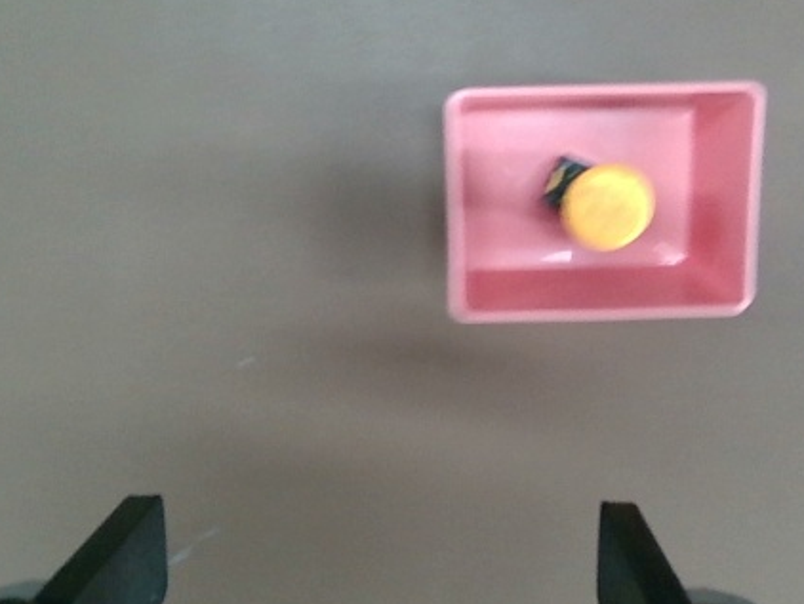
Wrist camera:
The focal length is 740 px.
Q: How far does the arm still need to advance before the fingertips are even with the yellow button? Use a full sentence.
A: In the pointing direction, the distance still to close between the jaws and the yellow button is 17.7 centimetres.
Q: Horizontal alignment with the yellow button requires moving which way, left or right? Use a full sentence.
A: To bring the tool in line with the yellow button, nudge it right.
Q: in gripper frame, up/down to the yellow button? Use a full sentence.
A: Measured in the wrist cam image, the yellow button's vertical distance from the end effector's aim line is 6.0 centimetres up.
